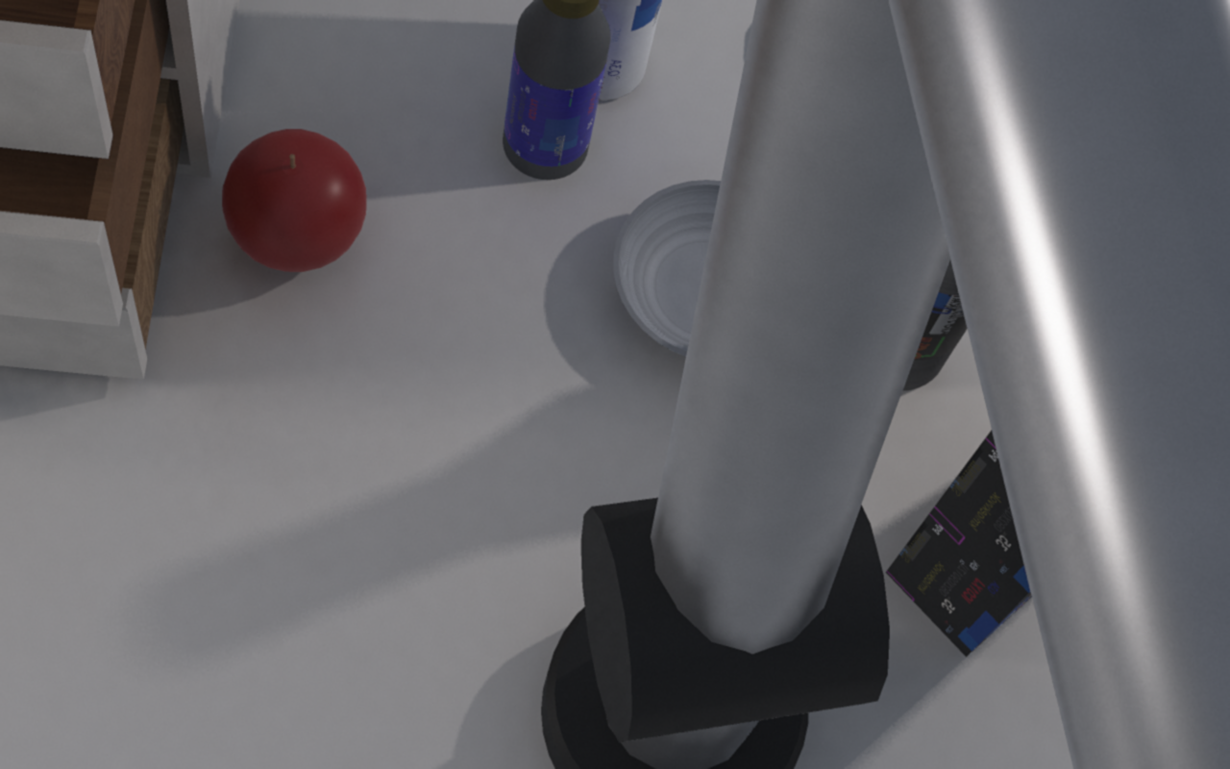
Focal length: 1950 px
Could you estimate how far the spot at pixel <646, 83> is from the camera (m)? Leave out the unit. 1.138
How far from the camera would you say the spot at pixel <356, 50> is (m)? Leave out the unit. 1.124
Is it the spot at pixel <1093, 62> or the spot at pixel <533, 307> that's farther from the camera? spot at pixel <533, 307>
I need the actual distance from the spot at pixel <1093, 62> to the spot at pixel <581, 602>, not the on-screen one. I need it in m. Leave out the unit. 0.648
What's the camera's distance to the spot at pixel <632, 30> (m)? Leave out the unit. 1.065
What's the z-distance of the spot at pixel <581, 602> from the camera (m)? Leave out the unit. 1.001
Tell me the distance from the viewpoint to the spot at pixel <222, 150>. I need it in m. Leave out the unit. 1.086
